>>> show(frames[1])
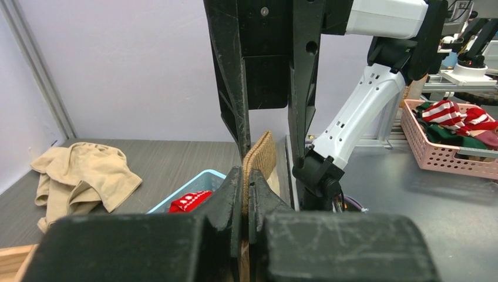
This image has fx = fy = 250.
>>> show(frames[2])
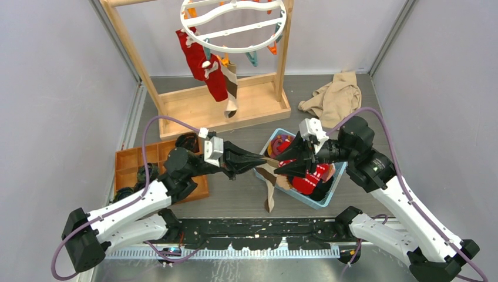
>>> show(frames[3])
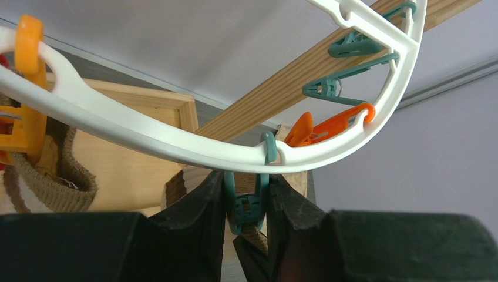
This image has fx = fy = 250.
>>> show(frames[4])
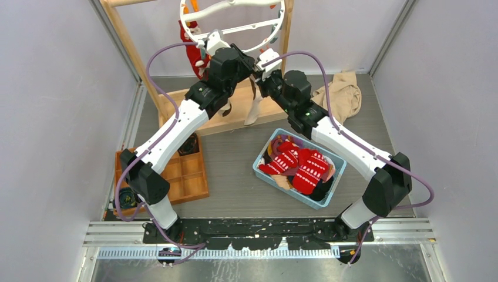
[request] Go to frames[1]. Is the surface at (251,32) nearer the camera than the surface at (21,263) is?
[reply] yes
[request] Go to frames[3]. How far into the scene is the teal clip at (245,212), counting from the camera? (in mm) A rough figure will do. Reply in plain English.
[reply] Depth: 122 mm.
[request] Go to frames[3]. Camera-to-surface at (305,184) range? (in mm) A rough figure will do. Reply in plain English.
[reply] 720 mm.
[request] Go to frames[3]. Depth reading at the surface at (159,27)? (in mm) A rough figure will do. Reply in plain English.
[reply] Looks like 452 mm.
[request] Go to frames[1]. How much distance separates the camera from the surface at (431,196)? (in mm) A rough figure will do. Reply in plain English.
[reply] It's roughly 589 mm from the lens.
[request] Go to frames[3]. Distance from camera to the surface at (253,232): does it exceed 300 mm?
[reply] no
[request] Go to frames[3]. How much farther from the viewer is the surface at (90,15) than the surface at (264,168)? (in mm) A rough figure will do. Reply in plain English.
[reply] I'd say 314 mm.
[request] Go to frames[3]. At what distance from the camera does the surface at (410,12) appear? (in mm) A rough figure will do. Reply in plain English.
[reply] It's 201 mm away.
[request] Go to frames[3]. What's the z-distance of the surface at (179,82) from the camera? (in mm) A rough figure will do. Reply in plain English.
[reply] Roughly 601 mm from the viewpoint.
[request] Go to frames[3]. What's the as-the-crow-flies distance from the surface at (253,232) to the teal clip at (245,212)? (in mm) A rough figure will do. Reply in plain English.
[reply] About 23 mm.
